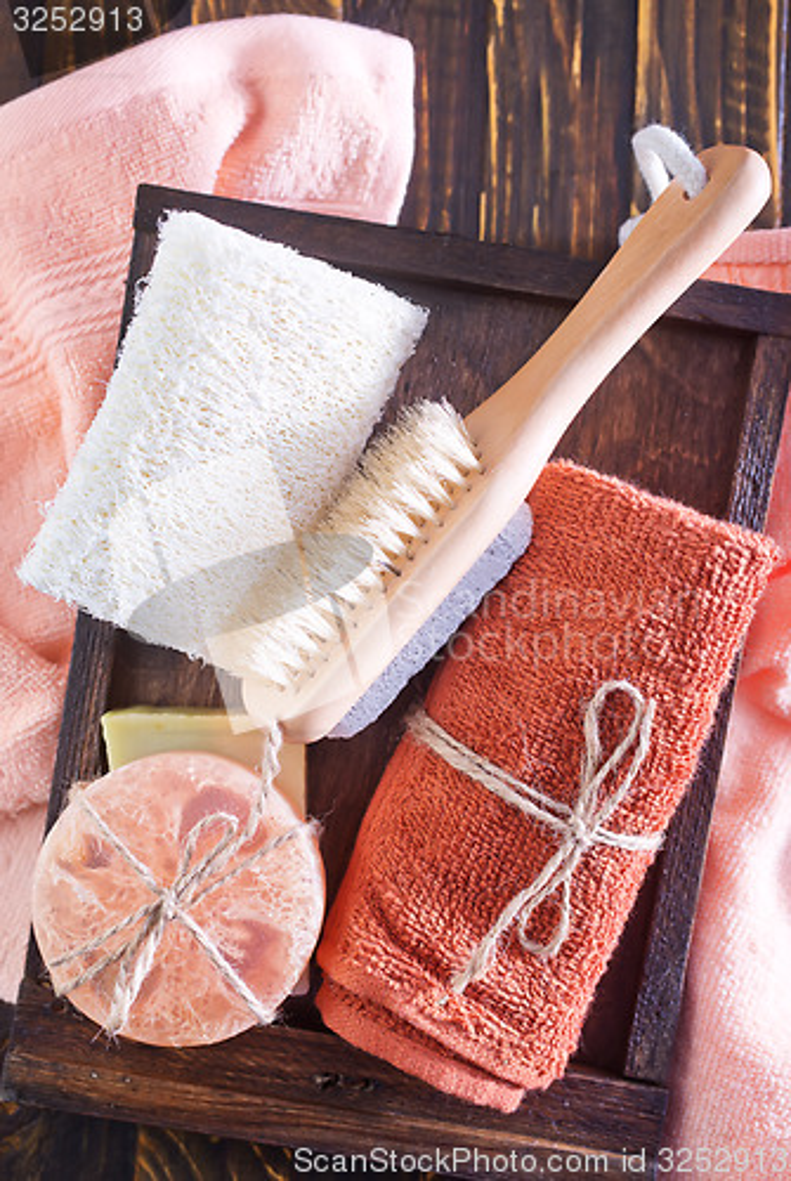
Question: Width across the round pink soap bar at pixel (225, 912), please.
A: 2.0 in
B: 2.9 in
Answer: B: 2.9 in

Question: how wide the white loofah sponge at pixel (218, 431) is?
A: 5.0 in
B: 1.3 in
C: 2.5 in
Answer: C: 2.5 in

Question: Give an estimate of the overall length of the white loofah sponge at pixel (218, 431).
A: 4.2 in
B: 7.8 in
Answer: A: 4.2 in

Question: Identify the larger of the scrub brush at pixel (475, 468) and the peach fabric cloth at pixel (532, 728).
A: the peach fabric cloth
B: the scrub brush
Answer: B: the scrub brush

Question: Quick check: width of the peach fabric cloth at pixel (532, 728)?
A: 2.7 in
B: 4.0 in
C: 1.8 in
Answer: A: 2.7 in

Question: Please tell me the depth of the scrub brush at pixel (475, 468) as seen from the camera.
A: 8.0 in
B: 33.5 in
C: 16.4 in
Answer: C: 16.4 in

